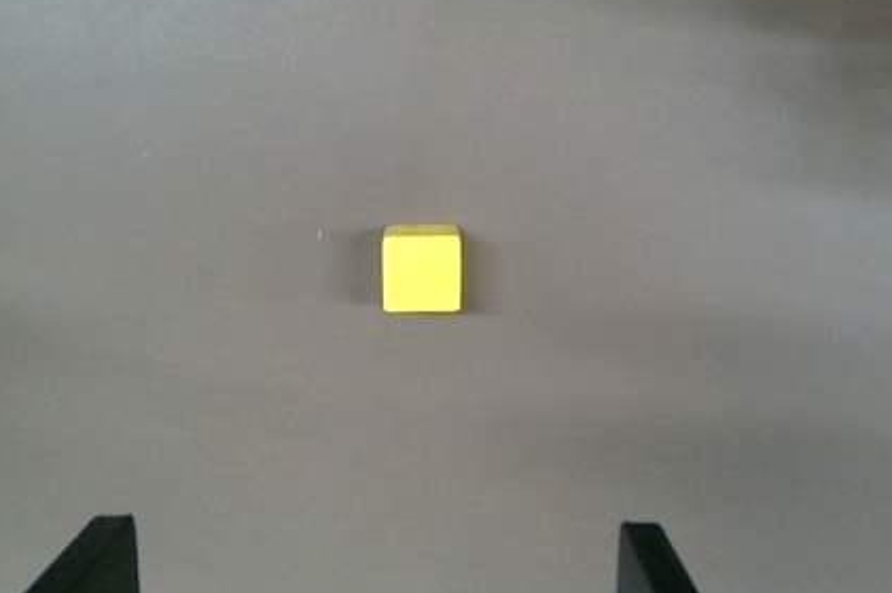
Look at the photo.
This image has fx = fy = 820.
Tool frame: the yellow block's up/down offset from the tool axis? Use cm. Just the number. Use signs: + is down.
-1.3
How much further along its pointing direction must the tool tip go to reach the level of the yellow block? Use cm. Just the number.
36.0
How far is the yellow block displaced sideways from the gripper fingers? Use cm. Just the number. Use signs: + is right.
+0.3
